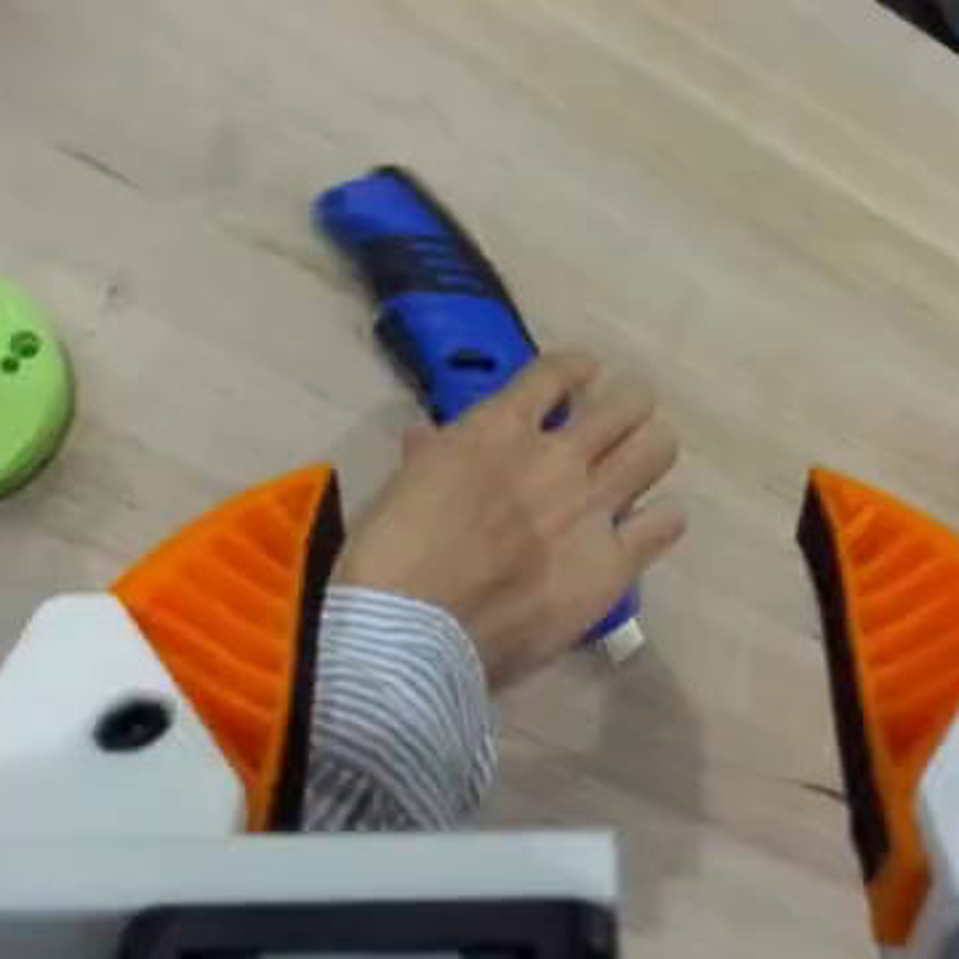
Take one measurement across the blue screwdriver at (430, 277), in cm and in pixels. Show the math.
True size ≈ 4.0 cm
Endpoints: (377, 313), (475, 248)
Size in pixels = √((475 - 377)² + (313 - 248)²) = 118 px
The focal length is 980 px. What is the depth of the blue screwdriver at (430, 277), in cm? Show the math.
Distance from the camera = focal length × true size / size in pixels = 980 × 4.0 / 118 = 33.2 cm
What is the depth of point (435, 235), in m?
0.33
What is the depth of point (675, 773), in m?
0.46
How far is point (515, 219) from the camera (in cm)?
35.4
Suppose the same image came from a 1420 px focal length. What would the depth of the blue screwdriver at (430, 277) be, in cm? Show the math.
Distance from the camera = focal length × true size / size in pixels = 1420 × 4.0 / 118 = 48.1 cm
